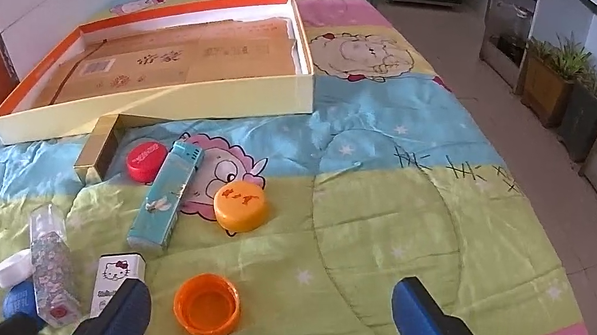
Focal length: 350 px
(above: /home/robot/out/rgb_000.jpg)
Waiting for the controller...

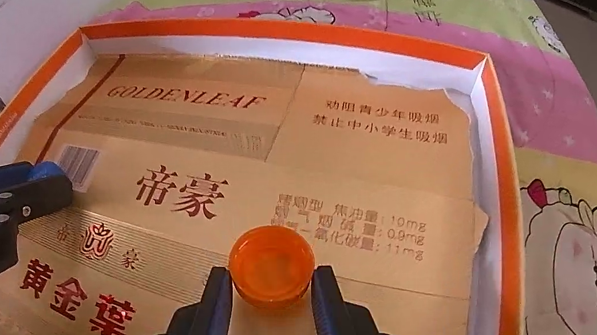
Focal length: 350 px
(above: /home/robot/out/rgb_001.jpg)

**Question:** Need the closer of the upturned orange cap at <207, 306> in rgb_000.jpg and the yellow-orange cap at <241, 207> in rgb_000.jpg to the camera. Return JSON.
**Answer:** {"estimate": "upturned orange cap"}

